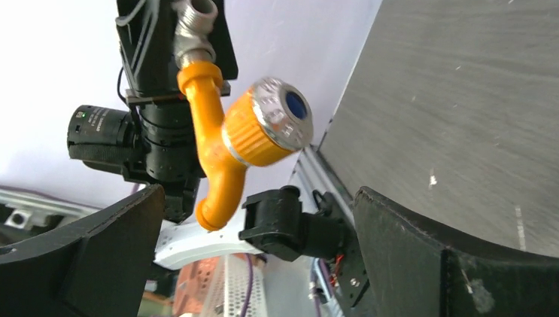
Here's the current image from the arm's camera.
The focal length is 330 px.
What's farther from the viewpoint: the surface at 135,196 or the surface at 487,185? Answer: That's the surface at 487,185.
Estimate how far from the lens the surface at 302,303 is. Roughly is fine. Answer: It's 56 cm away.
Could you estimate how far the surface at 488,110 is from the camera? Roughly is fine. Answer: Looks like 31 cm.
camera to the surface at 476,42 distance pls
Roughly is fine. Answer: Depth: 35 cm.
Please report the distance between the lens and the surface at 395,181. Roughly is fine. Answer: Roughly 42 cm.
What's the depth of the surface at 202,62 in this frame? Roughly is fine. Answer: It's 19 cm away.
